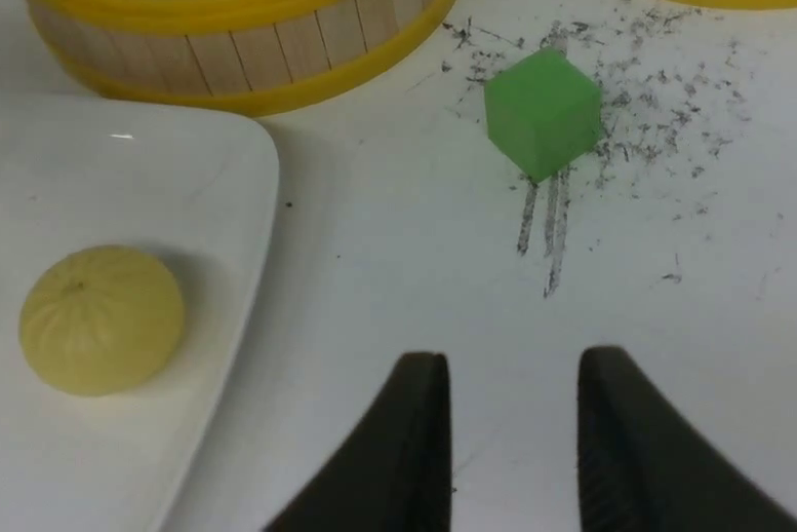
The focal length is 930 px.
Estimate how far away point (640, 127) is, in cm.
40.0
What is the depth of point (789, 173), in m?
0.378
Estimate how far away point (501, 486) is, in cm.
30.6
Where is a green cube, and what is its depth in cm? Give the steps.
Pixel: (541, 97)
Endpoints: (496, 145), (591, 80)
Size in the image = √((591 - 496)² + (145 - 80)²) = 115 px
Actual size ≈ 4.9 cm
Distance = focal length × actual size / size in the image = 930 × 4.9 / 115 = 39.6 cm
